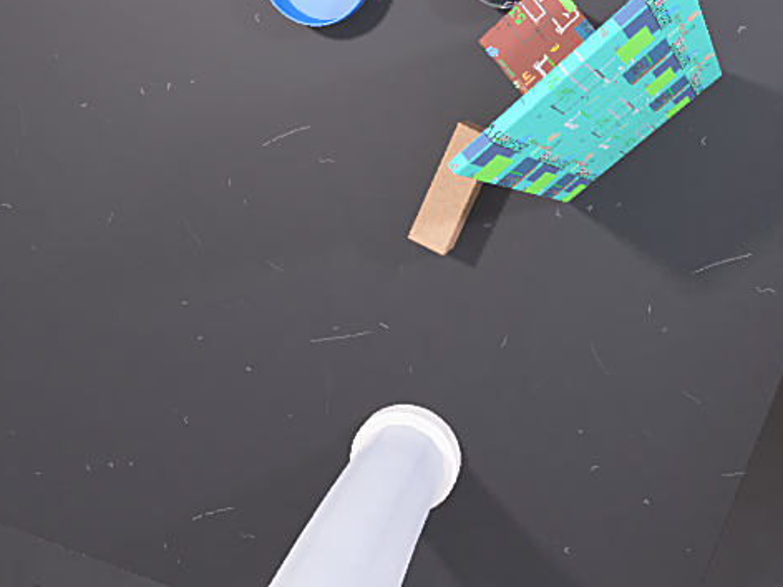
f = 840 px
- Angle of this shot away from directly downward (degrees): 22
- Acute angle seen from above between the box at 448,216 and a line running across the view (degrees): 67
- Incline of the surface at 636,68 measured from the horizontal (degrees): 76
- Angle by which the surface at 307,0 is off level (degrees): 0
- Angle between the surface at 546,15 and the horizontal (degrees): 0
